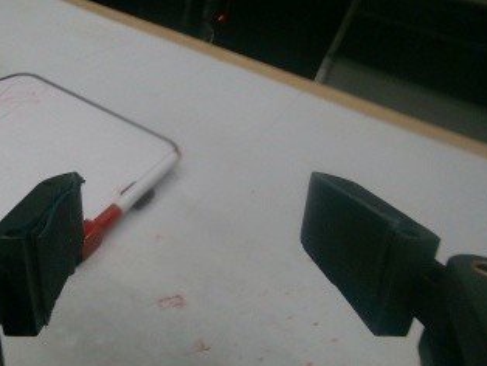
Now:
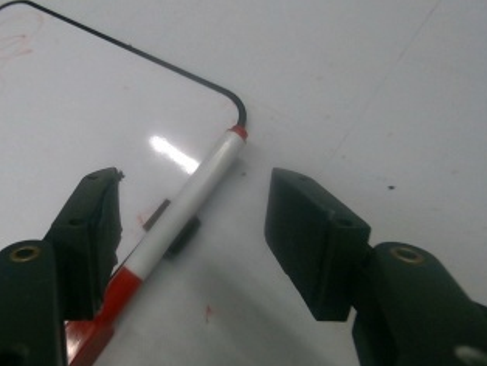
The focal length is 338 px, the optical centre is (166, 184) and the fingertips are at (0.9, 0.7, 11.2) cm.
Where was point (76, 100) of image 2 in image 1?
[73, 130]
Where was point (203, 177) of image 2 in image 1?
[155, 172]
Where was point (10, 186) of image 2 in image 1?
[27, 167]
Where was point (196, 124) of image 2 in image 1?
[146, 152]
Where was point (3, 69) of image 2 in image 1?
[19, 107]
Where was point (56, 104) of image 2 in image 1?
[59, 131]
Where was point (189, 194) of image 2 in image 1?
[147, 178]
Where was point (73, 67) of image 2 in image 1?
[70, 114]
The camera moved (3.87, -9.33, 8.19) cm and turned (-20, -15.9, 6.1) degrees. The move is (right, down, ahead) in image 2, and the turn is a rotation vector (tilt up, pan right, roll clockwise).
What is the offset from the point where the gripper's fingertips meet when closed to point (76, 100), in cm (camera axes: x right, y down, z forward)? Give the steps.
Same point in image 1: (73, 130)
Lens distortion: small
With the camera's turn undone = (73, 130) rotated by (20, 15.9, -6.1) degrees = (152, 7)
Parallax in y = 7 - 100 = -93 px
Pixels from centre = 7 - 184 = -177 px
Depth = (focal length * move down - pixels from centre * move ahead) / parallax = (338 * (-9.33) - (-177) * 8.19) / (-93) = (-3153.54 - (-1449.63)) / (-93) = -1703.91 / (-93) = 18.3 cm
Right of the camera = (x - centre x) * depth / focal length = (76 - 166) * 18.3 / 338 = -4.9 cm
Down from the camera = (y - centre y) * depth / focal length = (100 - 184) * 18.3 / 338 = -4.5 cm
From the fingertips = (right, down, depth) - fingertips = (-4.9, -4.5, 18.3) - (0.9, 0.7, 11.2) = (-5.8, -5.2, 7.1) cm
Between the fingers? no
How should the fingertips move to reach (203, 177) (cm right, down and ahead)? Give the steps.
Same point in image 1: (155, 172)
Lens distortion: small
With the camera's turn undone = (155, 172) rotated by (20, 15.9, -6.1) degrees = (246, 40)
Parallax in y = 40 - 177 = -137 px
Pixels from centre = 40 - 184 = -144 px
Depth = (focal length * move down - pixels from centre * move ahead) / parallax = (338 * (-9.33) - (-144) * 8.19) / (-137) = (-3153.54 - (-1179.36)) / (-137) = -1974.18 / (-137) = 14.4 cm
Right of the camera = (x - centre x) * depth / focal length = (203 - 166) * 14.4 / 338 = 1.6 cm
Down from the camera = (y - centre y) * depth / focal length = (177 - 184) * 14.4 / 338 = -0.3 cm
From the fingertips = (right, down, depth) - fingertips = (1.6, -0.3, 14.4) - (0.9, 0.7, 11.2) = (0.7, -1.0, 3.2) cm
Between the fingers? no
